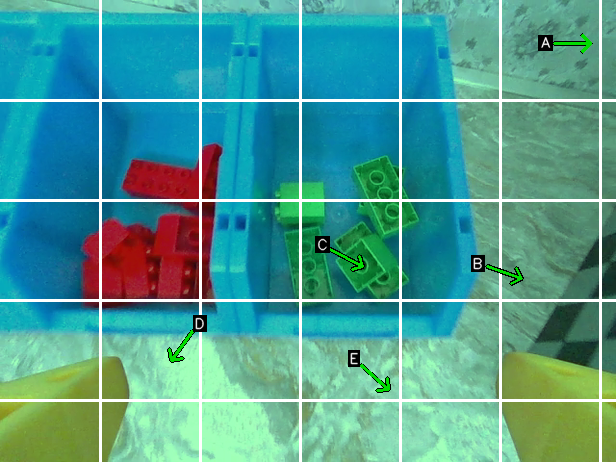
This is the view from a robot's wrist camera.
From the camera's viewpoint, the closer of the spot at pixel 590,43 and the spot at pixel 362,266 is the spot at pixel 362,266.
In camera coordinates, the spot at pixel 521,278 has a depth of 337mm.
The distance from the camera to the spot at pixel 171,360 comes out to 317mm.
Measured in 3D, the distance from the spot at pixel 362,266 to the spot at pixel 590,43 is 322mm.
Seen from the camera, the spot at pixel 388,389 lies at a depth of 309mm.
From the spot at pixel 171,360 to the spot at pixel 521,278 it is 317mm.
